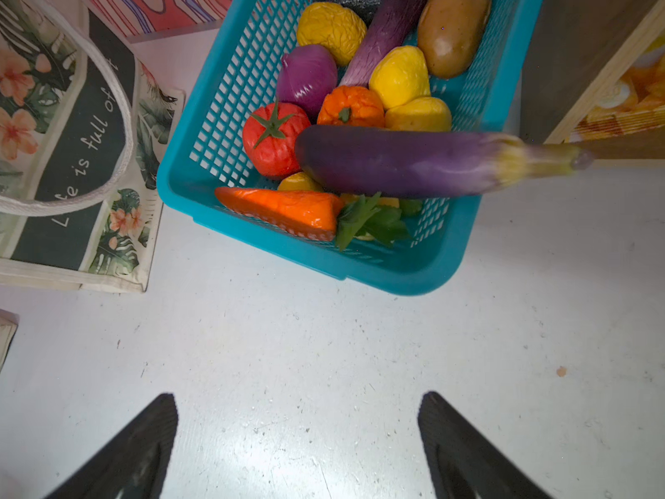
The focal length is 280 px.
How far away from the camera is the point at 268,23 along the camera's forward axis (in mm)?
306

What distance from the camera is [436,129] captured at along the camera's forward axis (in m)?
0.26

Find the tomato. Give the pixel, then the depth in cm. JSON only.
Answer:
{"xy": [273, 138], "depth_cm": 27.9}

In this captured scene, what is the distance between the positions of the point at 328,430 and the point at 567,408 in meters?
0.19

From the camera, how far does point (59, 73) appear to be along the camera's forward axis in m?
0.23

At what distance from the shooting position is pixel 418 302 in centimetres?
27.7

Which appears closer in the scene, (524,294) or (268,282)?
(524,294)

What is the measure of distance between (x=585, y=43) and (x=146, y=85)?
0.43m

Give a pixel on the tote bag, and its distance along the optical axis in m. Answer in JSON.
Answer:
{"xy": [1, 181], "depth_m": 0.205}

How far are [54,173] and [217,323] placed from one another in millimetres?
215

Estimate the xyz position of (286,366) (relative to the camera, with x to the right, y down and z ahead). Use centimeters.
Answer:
(-5.0, 11.5, 28.7)

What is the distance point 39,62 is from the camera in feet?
0.73

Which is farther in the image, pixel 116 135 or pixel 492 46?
pixel 116 135

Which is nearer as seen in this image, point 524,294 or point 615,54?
point 615,54

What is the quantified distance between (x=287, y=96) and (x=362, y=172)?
0.529ft

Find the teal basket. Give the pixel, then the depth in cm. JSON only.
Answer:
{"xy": [389, 277], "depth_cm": 18.4}

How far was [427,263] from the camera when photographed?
0.19 metres

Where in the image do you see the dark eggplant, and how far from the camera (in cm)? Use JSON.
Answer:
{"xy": [389, 162], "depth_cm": 18.7}

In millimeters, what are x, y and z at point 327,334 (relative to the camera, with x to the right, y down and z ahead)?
(-7, 81, 287)

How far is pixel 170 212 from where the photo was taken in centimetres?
36.5

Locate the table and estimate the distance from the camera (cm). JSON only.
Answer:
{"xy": [303, 367], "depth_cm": 28.4}

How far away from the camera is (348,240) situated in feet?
0.69
